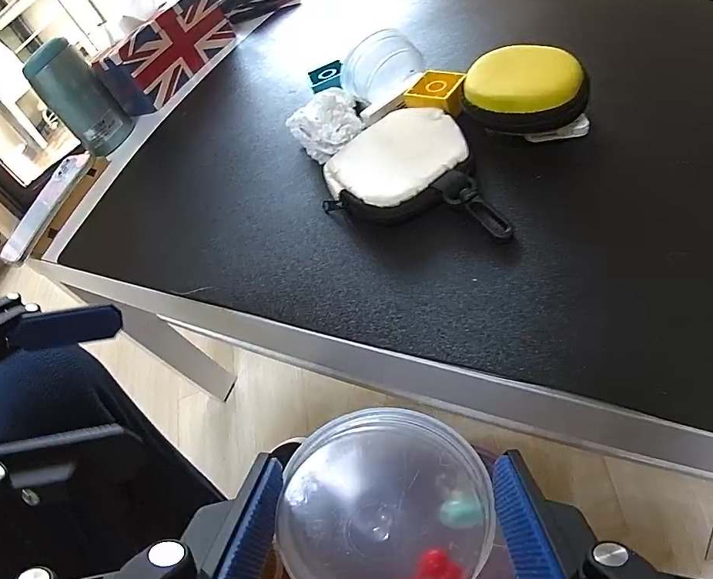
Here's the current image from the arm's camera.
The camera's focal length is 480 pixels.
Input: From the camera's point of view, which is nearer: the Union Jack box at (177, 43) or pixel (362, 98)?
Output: Pixel (362, 98).
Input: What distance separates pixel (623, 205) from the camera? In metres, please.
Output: 0.210 metres.
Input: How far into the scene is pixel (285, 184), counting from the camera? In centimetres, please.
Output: 31.0 centimetres.
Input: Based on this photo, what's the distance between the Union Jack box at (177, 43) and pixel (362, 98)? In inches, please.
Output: 13.2 inches.
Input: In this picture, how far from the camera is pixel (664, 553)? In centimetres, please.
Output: 42.3 centimetres.
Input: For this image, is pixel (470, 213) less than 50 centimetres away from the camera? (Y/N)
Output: Y.
